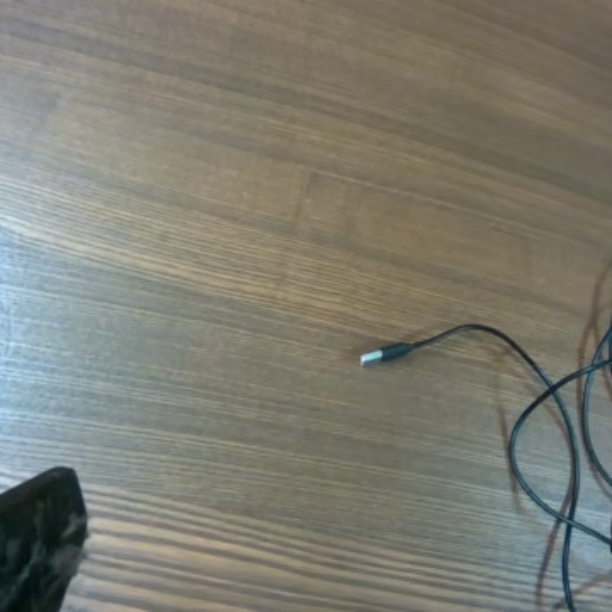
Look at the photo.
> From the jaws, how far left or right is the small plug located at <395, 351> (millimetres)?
Around 25 mm right.
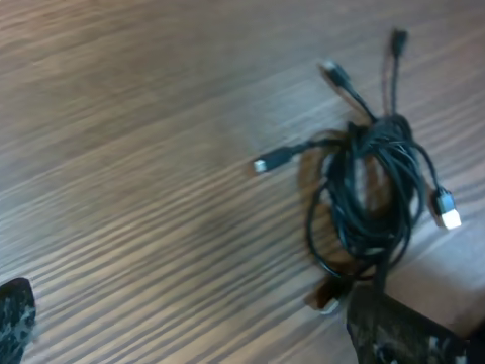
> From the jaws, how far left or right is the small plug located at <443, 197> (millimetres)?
Around 215 mm right.
